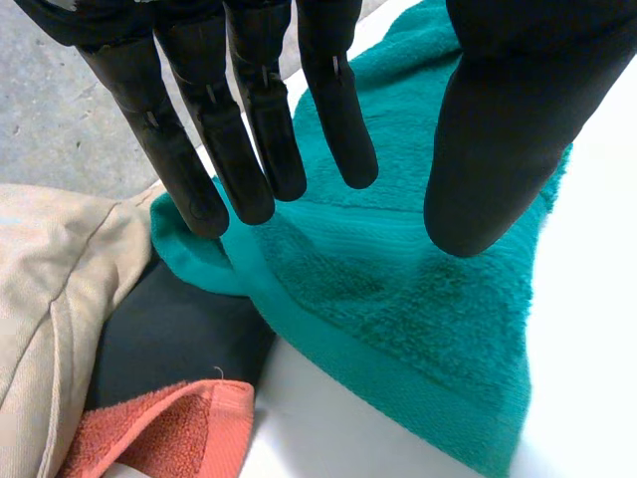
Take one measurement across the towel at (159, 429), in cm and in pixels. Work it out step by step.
Real span ≈ 6.8 cm
Endpoints: (78, 429), (250, 429)
Span in the image = 250 − 78 = 172 px
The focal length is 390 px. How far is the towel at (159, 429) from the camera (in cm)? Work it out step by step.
Distance = focal length × real span ÷ span in the image = 390 × 6.8 ÷ 172 = 15.4 cm
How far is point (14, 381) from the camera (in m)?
0.146
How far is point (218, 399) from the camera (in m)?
0.158
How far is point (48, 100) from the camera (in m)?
0.486
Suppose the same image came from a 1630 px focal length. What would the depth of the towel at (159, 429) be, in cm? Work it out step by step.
Distance = focal length × real span ÷ span in the image = 1630 × 6.8 ÷ 172 = 64.4 cm
